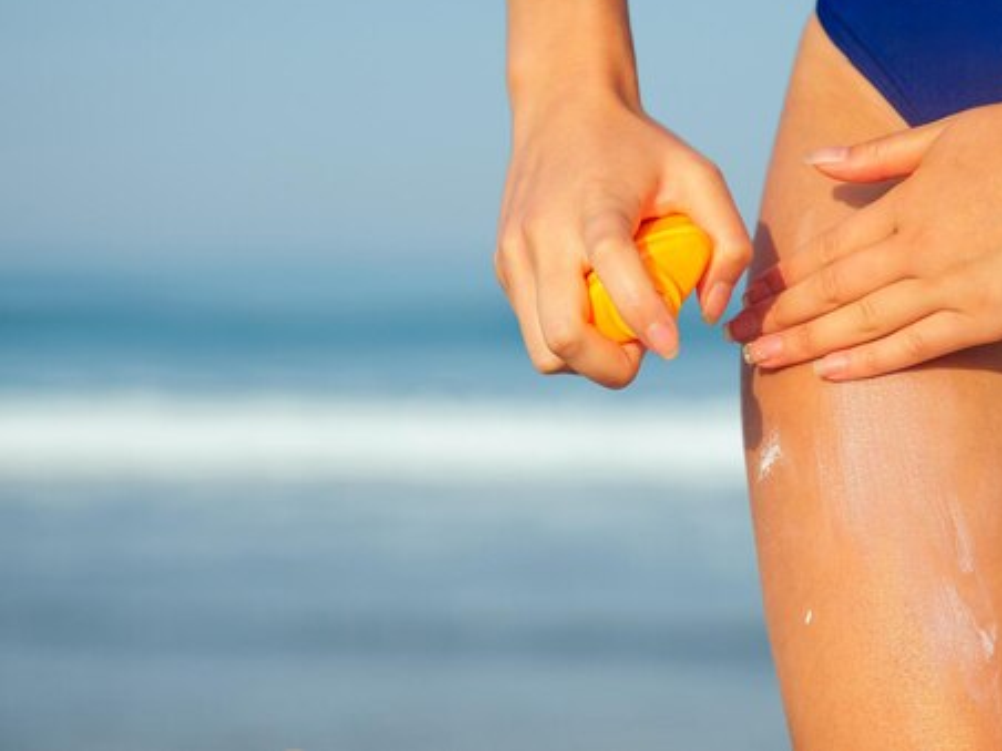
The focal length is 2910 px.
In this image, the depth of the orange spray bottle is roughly 113.7 cm.
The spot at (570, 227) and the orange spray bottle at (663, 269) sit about 4.2 cm from each other.
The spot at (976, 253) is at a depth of 114.3 cm.
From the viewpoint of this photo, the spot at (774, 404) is 120.9 cm away.
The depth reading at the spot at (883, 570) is 115.3 cm.
